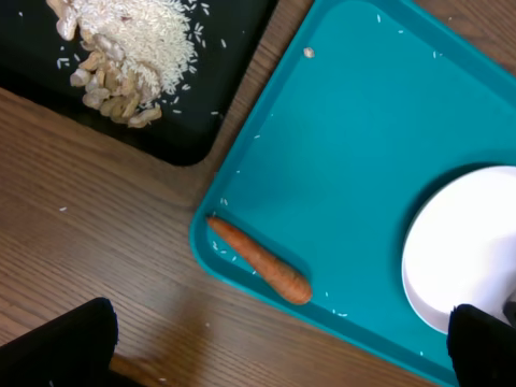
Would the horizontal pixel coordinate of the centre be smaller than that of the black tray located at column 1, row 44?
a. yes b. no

b

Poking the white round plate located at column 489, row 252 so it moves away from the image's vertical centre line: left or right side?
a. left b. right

a

